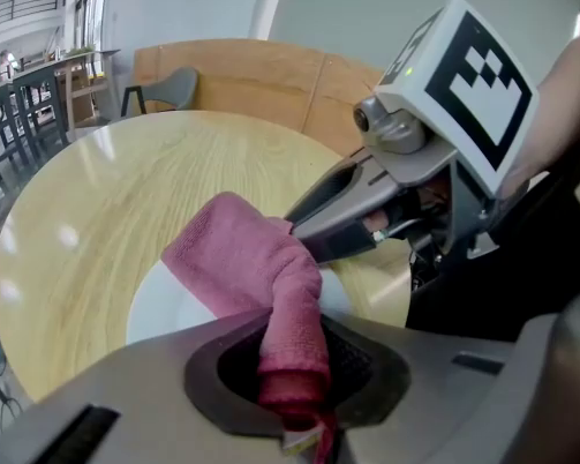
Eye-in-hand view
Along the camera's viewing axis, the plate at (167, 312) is 9.2 cm out.
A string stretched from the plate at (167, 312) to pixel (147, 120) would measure 42.5 cm.
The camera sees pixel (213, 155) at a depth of 24.2 cm.
